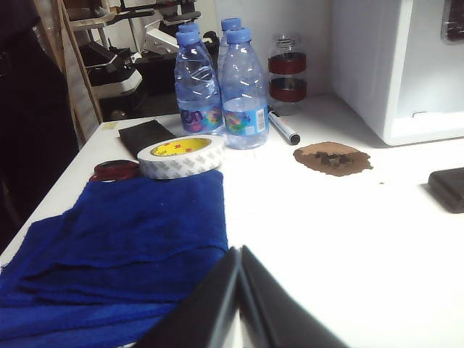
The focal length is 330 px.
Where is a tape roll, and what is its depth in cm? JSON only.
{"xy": [185, 156], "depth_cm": 40.7}
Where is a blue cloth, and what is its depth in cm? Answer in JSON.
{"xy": [97, 271], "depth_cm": 30.4}
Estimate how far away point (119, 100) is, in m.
2.84
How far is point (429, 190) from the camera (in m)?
0.37
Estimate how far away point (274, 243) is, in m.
0.33
